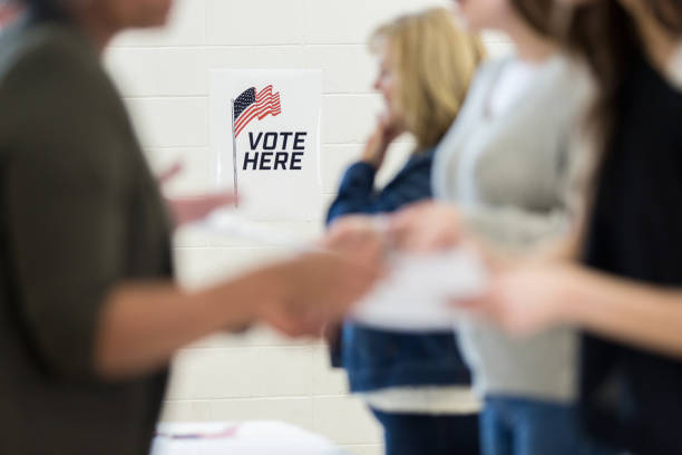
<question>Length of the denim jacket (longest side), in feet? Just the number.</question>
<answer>1.6</answer>
